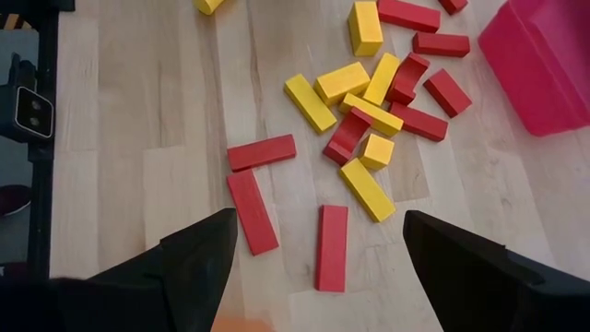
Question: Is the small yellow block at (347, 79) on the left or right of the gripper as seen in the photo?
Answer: Right, that's it.

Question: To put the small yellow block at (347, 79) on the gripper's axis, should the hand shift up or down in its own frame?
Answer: It's up in the gripper's frame.

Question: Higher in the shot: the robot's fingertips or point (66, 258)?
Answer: The robot's fingertips are higher in the shot.

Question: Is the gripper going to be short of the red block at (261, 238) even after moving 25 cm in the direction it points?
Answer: No

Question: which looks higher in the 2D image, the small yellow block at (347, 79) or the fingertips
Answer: In the 2D image, the small yellow block at (347, 79) appears higher than the fingertips.

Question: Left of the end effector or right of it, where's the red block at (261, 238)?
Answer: Left, that's it.

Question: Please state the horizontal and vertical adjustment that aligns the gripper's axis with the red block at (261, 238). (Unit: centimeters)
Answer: It's 4.7 cm left and 12.5 cm down in the gripper's frame.

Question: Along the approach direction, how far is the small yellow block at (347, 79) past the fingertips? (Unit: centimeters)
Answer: Roughly 27.2 cm ahead of the tips.

